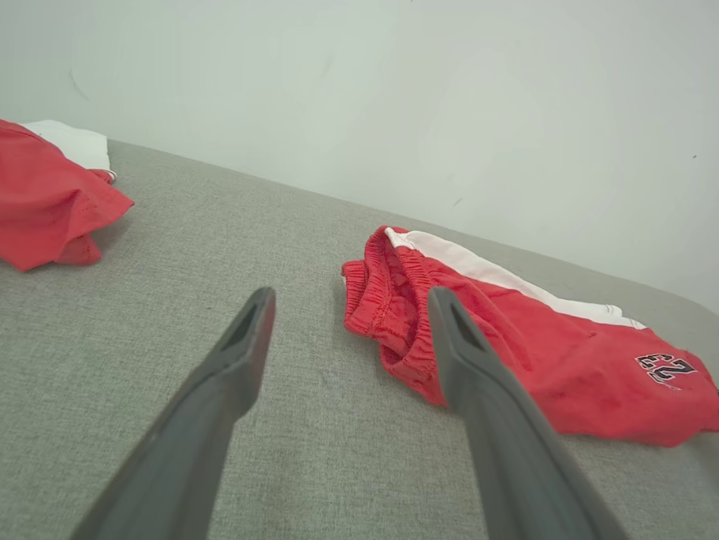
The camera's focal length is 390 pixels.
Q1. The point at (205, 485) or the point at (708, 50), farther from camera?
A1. the point at (708, 50)

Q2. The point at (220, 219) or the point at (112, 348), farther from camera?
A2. the point at (220, 219)

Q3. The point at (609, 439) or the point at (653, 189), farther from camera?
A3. the point at (653, 189)

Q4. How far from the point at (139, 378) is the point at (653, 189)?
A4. 81.9 cm

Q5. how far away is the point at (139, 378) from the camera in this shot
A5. 18.9 cm

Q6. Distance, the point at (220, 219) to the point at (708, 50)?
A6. 74.4 cm

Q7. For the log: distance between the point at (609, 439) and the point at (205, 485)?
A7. 28.6 cm

